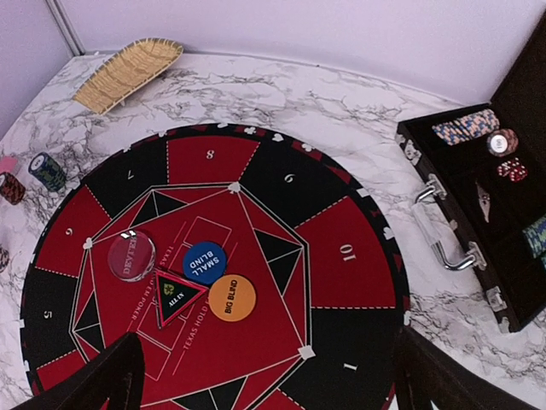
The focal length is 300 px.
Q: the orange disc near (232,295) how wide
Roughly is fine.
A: Around 2 in
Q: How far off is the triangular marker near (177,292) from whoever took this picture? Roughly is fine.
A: Around 11 in
